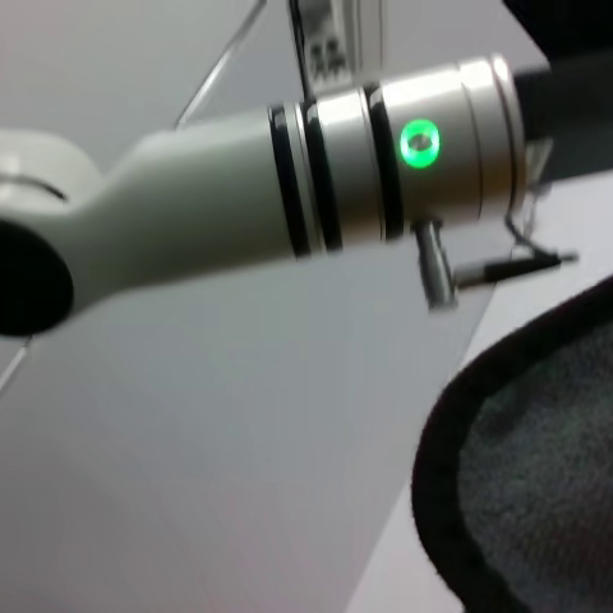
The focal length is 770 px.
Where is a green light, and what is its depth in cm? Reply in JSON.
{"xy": [420, 141], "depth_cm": 29.0}
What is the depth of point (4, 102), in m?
0.589
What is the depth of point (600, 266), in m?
0.771
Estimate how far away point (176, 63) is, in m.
0.668
